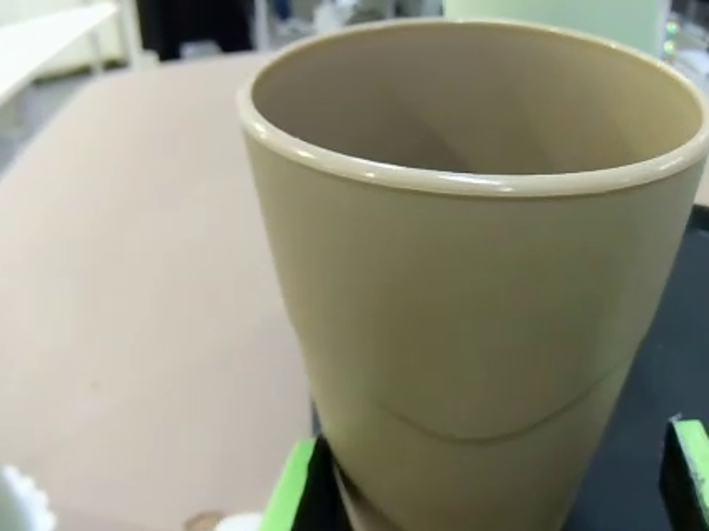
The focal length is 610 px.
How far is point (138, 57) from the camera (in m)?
3.195
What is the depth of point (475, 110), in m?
0.147
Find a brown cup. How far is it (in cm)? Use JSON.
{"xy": [471, 307], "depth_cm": 8.1}
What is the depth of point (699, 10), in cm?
294.7
